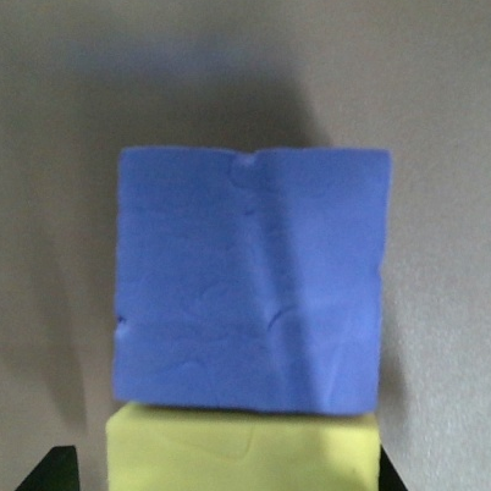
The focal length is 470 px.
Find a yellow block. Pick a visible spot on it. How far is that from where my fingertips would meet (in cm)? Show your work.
Where the fingertips would meet: pixel (218, 450), depth ≈ 16.4 cm
Yellow block: pixel (215, 490), depth ≈ 10.5 cm
Forward = object depth - fingertip depth = 10.5 - 16.4 = -5.9 cm
Right of the fingertips ≈ 0.3 cm
Down from the fingertips ≈ -1.3 cm
Distance = √(forward² + right² + down²) = √((-5.9)² + 0.3² + (-1.3)²) = 6.0 cm
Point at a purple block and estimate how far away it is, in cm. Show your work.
Pixel: (250, 252)
Edges: (117, 273), (380, 283)
Size in the image = √((380 - 117)² + (283 - 273)²) = 263 px
Actual size ≈ 5.8 cm
Distance from the camera = focal length · actual size / size in the image = 470 · 5.8 / 263 = 10.4 cm
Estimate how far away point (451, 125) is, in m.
0.153
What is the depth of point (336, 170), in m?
0.100
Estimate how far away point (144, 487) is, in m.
0.106
